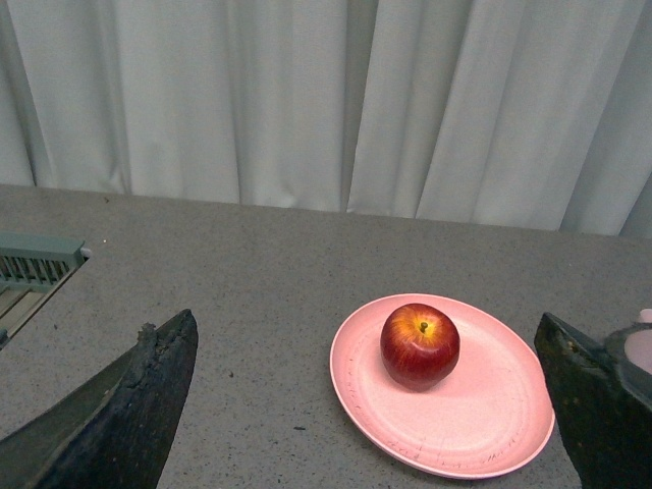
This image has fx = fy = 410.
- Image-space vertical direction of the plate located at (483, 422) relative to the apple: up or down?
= down
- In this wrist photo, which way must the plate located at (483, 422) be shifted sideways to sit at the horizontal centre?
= left
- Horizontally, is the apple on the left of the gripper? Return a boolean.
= false
